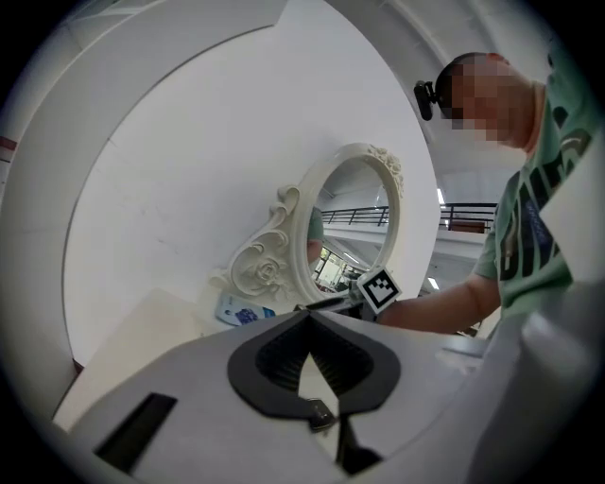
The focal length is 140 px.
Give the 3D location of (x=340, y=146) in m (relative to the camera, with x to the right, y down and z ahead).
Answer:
(0.131, -0.348, 0.458)

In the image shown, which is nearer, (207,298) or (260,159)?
(207,298)

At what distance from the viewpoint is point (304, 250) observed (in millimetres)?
398

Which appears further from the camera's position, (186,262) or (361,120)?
(361,120)

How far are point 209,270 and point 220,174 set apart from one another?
0.831 ft

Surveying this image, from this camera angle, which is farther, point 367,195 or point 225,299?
point 367,195

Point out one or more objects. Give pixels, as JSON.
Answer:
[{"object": "ornate white-framed mirror", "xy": [350, 227]}]

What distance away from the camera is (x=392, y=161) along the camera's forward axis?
0.530 m

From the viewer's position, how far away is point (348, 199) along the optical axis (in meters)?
0.553

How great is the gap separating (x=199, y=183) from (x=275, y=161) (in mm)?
214

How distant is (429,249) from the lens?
98.6 centimetres

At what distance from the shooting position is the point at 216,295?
27.9 cm

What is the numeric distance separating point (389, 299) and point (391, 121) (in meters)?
0.953

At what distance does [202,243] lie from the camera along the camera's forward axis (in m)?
0.316

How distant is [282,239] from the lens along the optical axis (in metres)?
0.370

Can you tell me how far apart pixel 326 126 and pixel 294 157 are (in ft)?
0.639

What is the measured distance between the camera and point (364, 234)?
0.623 m

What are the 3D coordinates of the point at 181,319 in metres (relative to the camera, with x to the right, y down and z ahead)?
(-0.337, 0.215, 0.288)
